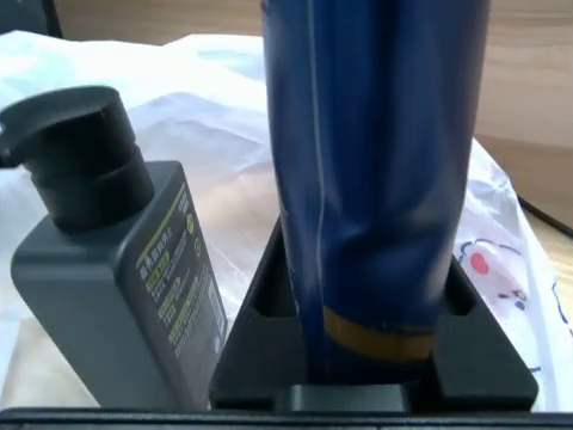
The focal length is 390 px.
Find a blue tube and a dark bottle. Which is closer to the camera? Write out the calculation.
Blue tube: pixel (375, 60), depth ≈ 4.3 cm
Dark bottle: pixel (112, 274), depth ≈ 10.9 cm
Depths: 4.3 < 10.9
Closer to the camera: blue tube
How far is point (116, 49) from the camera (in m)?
0.17
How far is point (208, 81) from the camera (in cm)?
18.9
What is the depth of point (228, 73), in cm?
19.6
